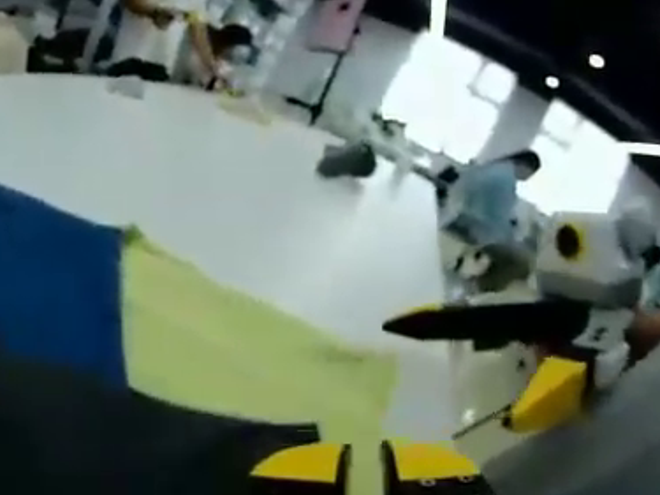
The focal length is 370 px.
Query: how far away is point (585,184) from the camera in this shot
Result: Roughly 4.387m from the viewpoint.
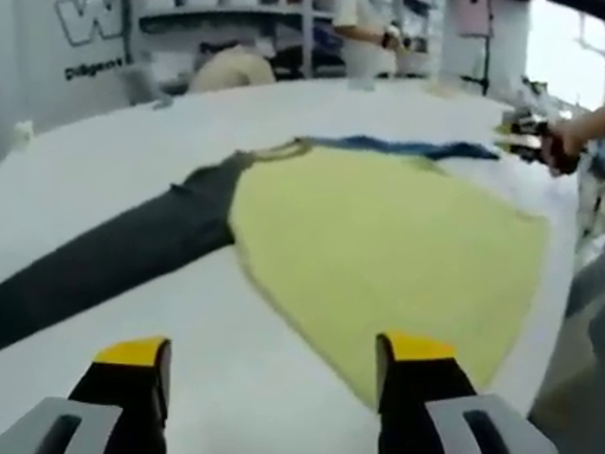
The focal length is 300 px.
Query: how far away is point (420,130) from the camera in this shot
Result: Roughly 0.664m from the viewpoint.
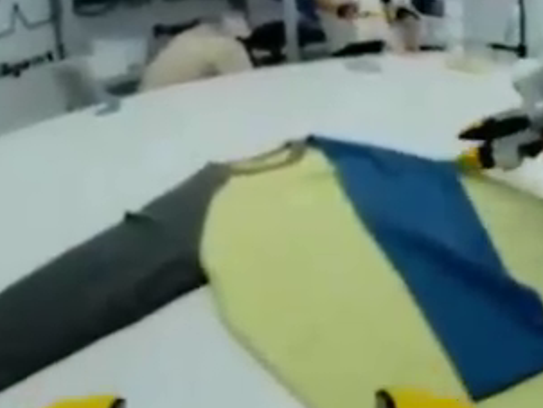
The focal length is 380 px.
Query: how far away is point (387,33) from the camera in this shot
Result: Roughly 1.762m from the viewpoint.
